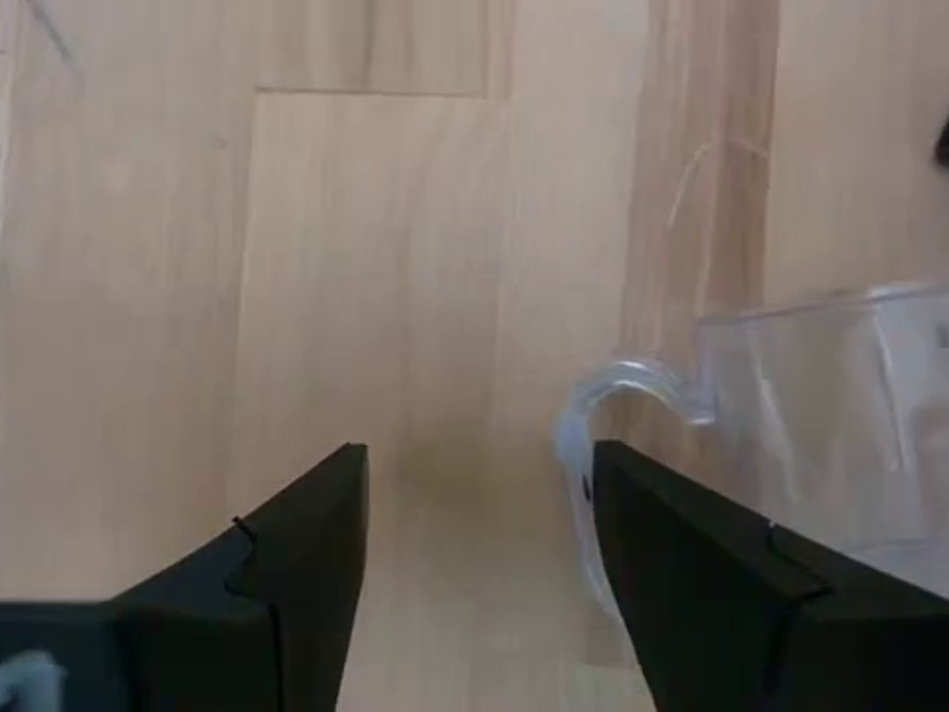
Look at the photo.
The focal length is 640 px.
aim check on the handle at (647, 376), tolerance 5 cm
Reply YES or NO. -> YES.
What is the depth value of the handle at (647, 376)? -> In this image, the depth of the handle at (647, 376) is roughly 11.1 cm.
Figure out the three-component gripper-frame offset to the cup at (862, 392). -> Your fingertips get to the cup at (862, 392) if you move the hand 6.6 cm right, 1.2 cm up and 0.4 cm forward.
